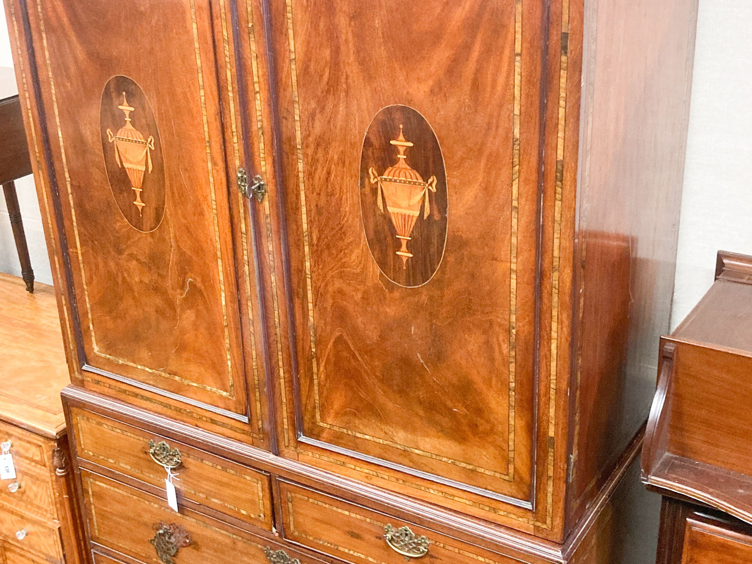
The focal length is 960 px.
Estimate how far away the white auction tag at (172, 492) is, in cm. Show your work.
Opposite edges: (167, 466), (175, 512)
Actual size ~ 10.3 cm
Apparent size = sqrt((175 - 167)**2 + (512 - 466)**2) = 47 px
Depth = focal length * actual size / apparent size = 960 * 10.3 / 47 = 210.4 cm
